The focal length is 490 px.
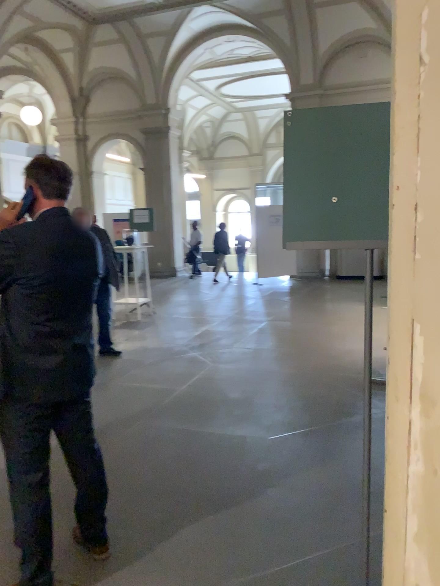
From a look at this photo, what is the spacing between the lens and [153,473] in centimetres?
294

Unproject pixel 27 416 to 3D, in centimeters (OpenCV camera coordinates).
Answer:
(-74, 48, 187)

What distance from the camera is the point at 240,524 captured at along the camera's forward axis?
96.0 inches

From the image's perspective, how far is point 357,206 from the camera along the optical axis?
138cm

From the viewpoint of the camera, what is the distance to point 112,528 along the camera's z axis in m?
2.43

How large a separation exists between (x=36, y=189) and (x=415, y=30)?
5.29 ft

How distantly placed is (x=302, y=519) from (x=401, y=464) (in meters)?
1.97

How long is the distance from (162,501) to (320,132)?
2120mm

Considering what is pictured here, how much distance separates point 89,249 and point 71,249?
8 cm

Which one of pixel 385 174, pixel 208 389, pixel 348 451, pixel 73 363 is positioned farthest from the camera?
pixel 208 389

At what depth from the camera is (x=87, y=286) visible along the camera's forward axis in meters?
1.94

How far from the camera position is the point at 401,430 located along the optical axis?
70 centimetres

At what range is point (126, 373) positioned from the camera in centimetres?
491

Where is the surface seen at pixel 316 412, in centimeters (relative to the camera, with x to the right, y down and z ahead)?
(74, 94, 381)

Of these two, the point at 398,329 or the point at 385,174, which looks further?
the point at 385,174

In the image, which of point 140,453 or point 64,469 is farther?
point 140,453

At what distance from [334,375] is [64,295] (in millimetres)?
3327

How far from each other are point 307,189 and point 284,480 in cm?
200

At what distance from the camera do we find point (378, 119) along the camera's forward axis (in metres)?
1.34

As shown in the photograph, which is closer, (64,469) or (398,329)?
(398,329)

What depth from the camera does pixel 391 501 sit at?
719 mm

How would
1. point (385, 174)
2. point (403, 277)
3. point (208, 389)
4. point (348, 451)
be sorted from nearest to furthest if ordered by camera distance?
1. point (403, 277)
2. point (385, 174)
3. point (348, 451)
4. point (208, 389)

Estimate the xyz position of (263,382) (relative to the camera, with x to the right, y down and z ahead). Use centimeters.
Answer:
(40, 85, 457)
